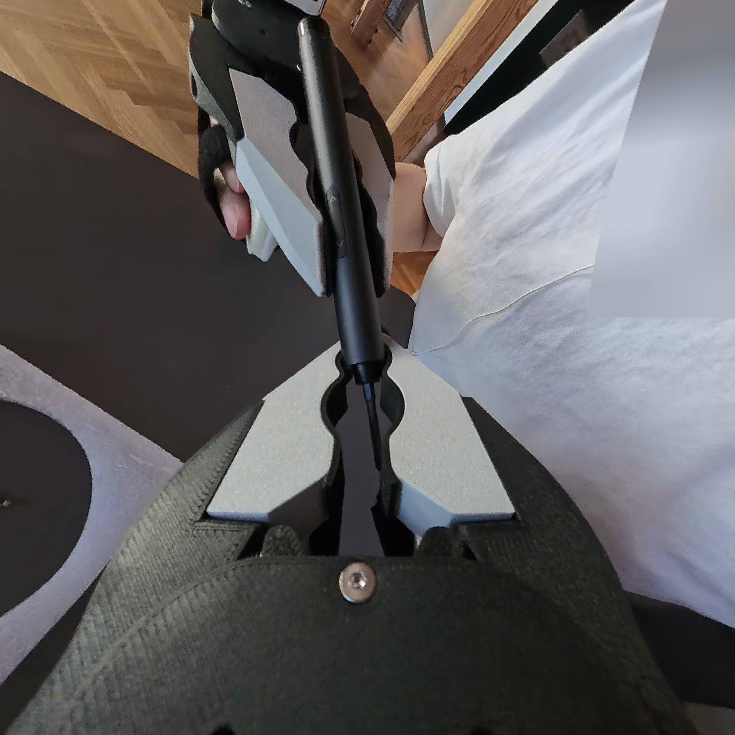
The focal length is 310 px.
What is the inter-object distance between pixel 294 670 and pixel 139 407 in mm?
171

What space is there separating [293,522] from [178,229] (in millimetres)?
228

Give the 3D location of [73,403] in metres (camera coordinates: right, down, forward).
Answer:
(-0.135, 0.017, 0.141)

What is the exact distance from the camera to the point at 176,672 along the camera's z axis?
4.1 centimetres

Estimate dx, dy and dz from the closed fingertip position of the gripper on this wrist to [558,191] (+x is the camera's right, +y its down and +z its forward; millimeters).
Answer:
(138, -112, 69)

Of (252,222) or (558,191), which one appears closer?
(252,222)

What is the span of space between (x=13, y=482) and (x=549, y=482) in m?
0.203

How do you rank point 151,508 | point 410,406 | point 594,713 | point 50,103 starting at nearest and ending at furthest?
point 594,713 → point 151,508 → point 410,406 → point 50,103

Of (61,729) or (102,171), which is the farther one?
(102,171)

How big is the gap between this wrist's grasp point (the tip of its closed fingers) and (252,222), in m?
0.081

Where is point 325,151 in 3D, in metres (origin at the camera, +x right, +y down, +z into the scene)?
(-0.017, -0.086, 0.123)

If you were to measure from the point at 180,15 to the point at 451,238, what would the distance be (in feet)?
8.647

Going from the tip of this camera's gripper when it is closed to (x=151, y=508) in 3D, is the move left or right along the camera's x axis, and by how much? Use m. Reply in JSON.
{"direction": "left", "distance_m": 0.045}

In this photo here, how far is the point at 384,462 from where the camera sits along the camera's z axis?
7.5cm

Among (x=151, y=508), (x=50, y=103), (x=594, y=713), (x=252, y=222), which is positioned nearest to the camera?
(x=594, y=713)

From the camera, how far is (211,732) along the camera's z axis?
3.7 cm

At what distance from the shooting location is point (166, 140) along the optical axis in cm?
142.8

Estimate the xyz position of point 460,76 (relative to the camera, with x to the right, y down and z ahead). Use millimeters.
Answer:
(490, -1535, 1628)

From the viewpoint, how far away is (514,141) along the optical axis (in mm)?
251

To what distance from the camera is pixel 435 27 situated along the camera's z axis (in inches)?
185.50

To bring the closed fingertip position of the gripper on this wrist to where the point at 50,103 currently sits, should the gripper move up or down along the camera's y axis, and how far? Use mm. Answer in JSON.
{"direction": "up", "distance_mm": 148}

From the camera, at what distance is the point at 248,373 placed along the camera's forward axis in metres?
0.211

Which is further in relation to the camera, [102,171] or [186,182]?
[186,182]

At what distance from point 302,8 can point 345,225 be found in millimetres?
137

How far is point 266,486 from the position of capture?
7.0cm

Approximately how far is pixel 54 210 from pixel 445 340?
0.280 metres

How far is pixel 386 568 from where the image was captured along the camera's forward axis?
5.2 centimetres
